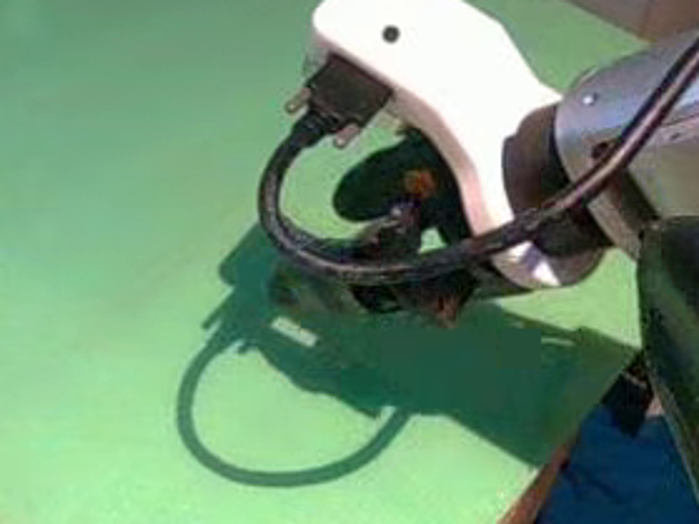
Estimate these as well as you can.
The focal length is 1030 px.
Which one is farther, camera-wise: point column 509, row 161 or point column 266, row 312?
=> point column 266, row 312
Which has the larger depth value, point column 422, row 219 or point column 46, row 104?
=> point column 46, row 104
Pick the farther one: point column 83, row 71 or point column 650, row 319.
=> point column 83, row 71
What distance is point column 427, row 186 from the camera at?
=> 32.5 centimetres
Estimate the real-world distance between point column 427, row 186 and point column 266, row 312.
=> 10.8 centimetres
